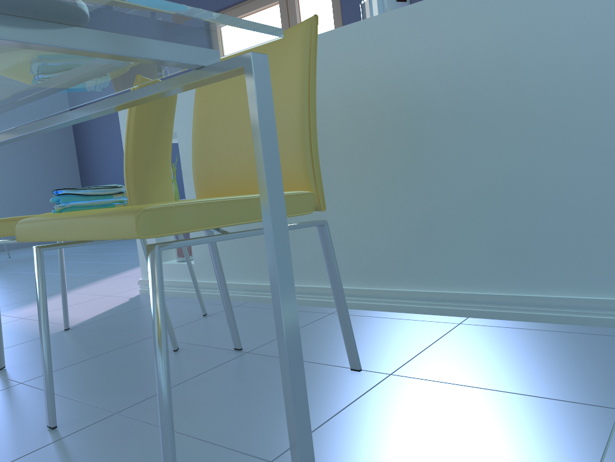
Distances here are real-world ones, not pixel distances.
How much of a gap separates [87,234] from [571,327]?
1.02 meters

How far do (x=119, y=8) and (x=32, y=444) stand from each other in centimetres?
75

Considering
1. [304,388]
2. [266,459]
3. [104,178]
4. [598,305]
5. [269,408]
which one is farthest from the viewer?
[104,178]

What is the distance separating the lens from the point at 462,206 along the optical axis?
1.34 m

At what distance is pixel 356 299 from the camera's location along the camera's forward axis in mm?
1559

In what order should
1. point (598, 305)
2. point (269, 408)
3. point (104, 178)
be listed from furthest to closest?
point (104, 178) → point (598, 305) → point (269, 408)

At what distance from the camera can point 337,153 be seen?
5.05 feet

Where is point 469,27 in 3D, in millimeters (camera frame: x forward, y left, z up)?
(1264, -384, 482)

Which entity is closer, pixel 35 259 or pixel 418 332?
pixel 35 259

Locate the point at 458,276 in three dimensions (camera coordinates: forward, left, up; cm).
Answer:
(137, -39, -12)

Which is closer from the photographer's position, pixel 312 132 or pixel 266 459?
pixel 266 459

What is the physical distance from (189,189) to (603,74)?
136cm

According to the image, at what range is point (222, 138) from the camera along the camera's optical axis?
45.1 inches

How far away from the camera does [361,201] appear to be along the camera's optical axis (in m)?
1.51

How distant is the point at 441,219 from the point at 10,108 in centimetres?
99

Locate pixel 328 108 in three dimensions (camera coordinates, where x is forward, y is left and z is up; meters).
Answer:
(1.54, -0.06, 0.35)

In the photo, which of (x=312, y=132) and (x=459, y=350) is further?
(x=459, y=350)

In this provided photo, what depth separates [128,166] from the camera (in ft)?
4.30

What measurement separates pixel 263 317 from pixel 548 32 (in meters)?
1.04

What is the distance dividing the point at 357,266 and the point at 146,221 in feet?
3.07

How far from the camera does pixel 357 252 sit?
155cm

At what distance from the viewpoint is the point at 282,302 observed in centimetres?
68

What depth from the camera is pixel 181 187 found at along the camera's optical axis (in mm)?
5356
